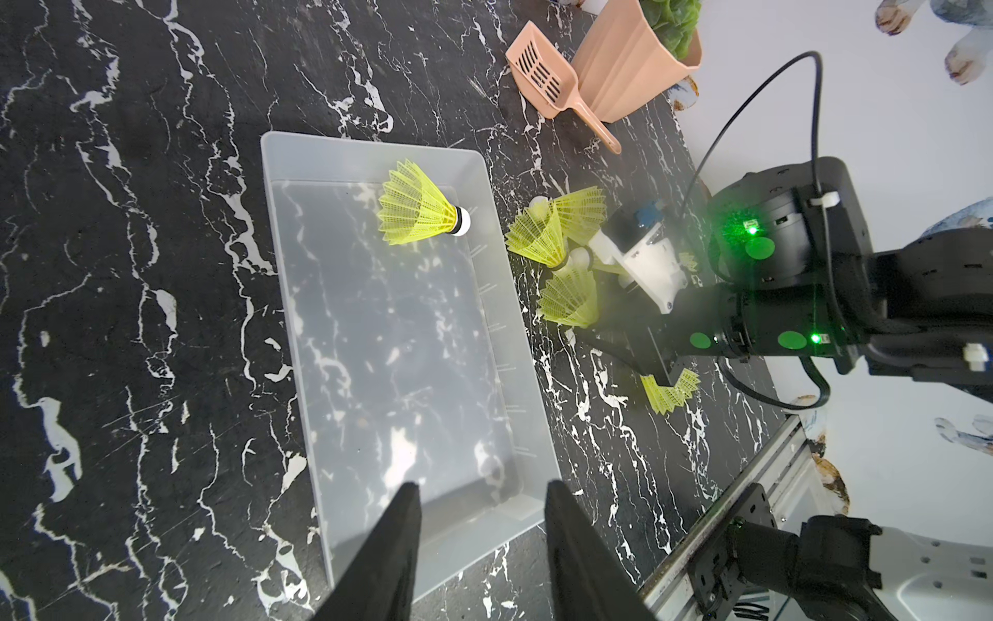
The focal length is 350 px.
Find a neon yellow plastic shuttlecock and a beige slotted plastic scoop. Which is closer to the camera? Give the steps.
Neon yellow plastic shuttlecock: pixel (419, 214), depth ≈ 27.0 cm
Beige slotted plastic scoop: pixel (543, 72), depth ≈ 47.0 cm
Compare the depths: 27.0 < 47.0
Closer: neon yellow plastic shuttlecock
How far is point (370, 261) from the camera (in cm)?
29.3
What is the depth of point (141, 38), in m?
0.248
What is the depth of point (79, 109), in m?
0.223
